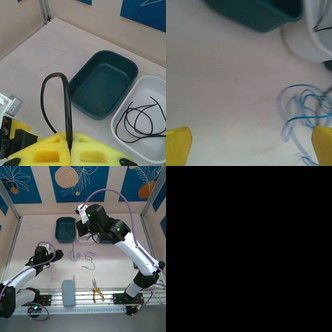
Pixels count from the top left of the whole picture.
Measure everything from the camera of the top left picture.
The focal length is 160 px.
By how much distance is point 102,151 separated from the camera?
72 millimetres

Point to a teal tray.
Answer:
(105,84)

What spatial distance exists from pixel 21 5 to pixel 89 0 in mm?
308

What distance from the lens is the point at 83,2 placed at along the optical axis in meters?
0.643

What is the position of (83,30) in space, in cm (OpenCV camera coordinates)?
(0.3, -24.1, 74.3)

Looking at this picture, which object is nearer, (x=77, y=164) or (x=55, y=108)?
(x=77, y=164)

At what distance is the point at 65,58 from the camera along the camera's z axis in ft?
2.150

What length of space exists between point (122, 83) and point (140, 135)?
0.607ft

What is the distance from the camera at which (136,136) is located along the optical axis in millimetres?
477

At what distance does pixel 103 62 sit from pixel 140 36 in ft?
0.529

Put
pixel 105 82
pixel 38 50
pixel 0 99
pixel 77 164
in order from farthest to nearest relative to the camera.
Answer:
pixel 38 50 → pixel 105 82 → pixel 0 99 → pixel 77 164

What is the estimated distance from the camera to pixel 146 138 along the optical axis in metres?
0.483

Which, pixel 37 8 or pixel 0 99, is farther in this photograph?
pixel 37 8

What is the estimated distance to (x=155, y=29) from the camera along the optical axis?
553 mm

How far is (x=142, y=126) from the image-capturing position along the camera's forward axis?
19.80 inches

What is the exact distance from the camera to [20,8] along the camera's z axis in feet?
2.253

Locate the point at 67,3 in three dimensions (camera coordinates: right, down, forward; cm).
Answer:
(-7.1, -35.1, 70.1)

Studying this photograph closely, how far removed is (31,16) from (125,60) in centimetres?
50.9

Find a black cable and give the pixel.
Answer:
[68, 108]
